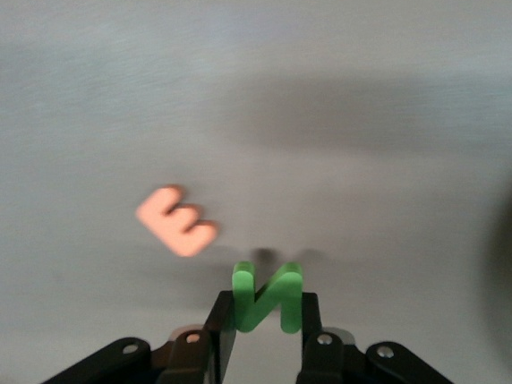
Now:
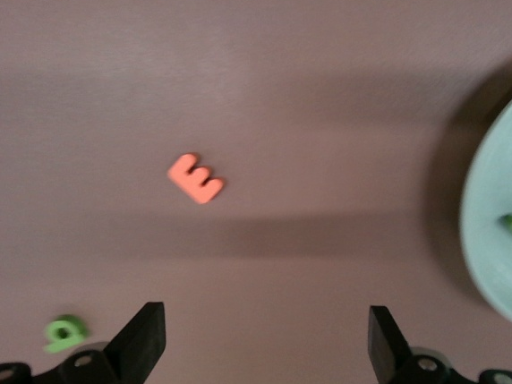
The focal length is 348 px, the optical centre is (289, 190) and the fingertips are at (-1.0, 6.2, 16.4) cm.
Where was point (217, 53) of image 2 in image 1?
[218, 47]
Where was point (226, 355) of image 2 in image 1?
out of view
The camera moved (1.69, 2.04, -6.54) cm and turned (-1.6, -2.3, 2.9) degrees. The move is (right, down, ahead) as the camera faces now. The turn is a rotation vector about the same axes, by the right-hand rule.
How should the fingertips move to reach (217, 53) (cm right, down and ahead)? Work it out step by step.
Same point in image 1: (218, 47)
Lens distortion: small
Without the rotation = (218, 47) rotated by (1.6, 2.3, -2.9) degrees = (224, 40)
Parallax in y = 40 - 53 = -13 px
Pixels from centre = 40 - 190 = -150 px
Depth = (focal length * move down - pixels from centre * move ahead) / parallax = (348 * 2.04 - (-150) * (-6.54)) / (-13) = (709.92 - 981) / (-13) = -271.08 / (-13) = 20.9 cm
Right of the camera = (x - centre x) * depth / focal length = (217 - 289) * 20.9 / 348 = -4.3 cm
Down from the camera = (y - centre y) * depth / focal length = (53 - 190) * 20.9 / 348 = -8.2 cm
Offset = (right, down, depth) - fingertips = (-4.3, -8.2, 20.9) - (-1.0, 6.2, 16.4) = (-3.3, -14.4, 4.5) cm
Between the fingers? no
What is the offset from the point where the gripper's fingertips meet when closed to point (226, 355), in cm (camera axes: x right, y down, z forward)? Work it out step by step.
Same point in image 1: out of view, so can't triangulate
Depth by eye: about 27.4 cm
Right of the camera = (x - centre x) * depth / focal length = (226 - 289) * 27.4 / 348 = -5.0 cm
Down from the camera = (y - centre y) * depth / focal length = (355 - 190) * 27.4 / 348 = 13.0 cm
Offset = (right, down, depth) - fingertips = (-5.0, 13.0, 27.4) - (-1.0, 6.2, 16.4) = (-4.0, 6.8, 11.0) cm
Between the fingers? no
